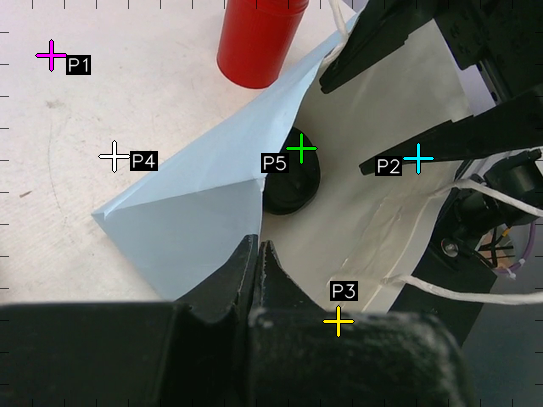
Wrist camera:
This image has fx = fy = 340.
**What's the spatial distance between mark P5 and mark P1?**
38.2 cm

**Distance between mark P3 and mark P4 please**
44.0 cm

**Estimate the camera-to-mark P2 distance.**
18.4 cm

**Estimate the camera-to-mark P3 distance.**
3.2 cm

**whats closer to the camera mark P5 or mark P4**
mark P5

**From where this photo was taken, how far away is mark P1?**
45.1 cm

